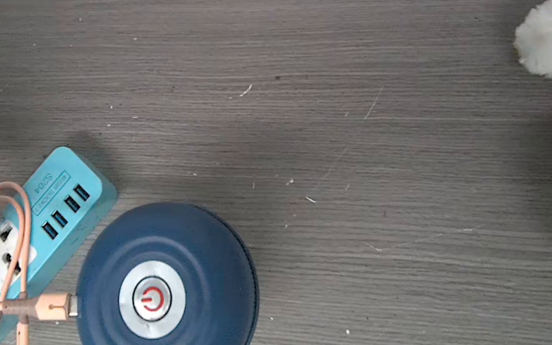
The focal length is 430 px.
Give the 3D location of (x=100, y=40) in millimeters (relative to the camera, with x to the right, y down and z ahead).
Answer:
(-147, -103, 327)

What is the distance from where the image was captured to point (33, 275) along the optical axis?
26.1cm

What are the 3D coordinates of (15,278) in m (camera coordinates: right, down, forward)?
(-0.170, 0.065, 0.256)

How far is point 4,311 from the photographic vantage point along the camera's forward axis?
0.250 metres

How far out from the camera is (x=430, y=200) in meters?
0.311

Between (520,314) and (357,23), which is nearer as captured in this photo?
(520,314)

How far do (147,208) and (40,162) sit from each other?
16.5cm

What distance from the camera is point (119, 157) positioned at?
0.309 meters

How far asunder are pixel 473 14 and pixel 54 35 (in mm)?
331

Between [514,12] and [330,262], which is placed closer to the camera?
[330,262]

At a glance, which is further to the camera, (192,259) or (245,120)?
(245,120)

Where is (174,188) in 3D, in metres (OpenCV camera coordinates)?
(-0.077, 0.011, 0.306)

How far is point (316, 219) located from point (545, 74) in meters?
0.170

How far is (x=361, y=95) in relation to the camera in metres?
0.324

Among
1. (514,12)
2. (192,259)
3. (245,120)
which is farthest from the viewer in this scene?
(514,12)

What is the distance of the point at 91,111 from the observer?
0.315m

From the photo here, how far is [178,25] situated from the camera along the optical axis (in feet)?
1.090

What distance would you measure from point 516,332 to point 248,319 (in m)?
0.190

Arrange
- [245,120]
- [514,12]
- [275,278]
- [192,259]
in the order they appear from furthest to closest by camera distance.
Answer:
[514,12], [245,120], [275,278], [192,259]

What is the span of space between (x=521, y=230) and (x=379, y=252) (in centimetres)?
8.8

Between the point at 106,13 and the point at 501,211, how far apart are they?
1.057 feet

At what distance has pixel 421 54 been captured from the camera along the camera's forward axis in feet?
1.089

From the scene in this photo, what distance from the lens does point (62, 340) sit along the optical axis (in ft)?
0.928
